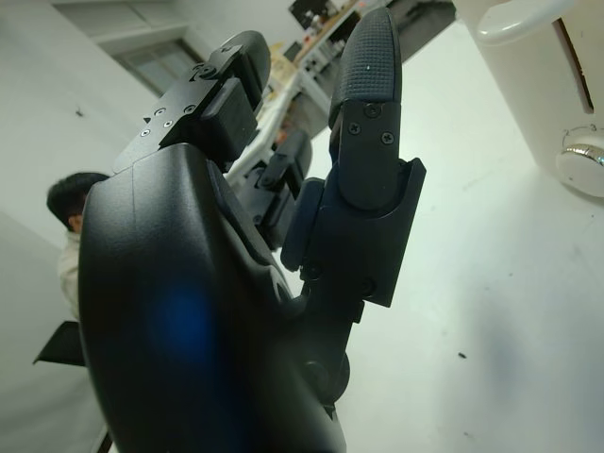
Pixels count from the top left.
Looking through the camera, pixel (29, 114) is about 1.879 m away.
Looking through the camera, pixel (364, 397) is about 0.182 m away.
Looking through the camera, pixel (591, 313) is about 0.122 m away.
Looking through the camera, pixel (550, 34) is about 0.097 m away.
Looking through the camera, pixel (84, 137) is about 2.128 m away.
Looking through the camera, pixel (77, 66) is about 2.333 m away.
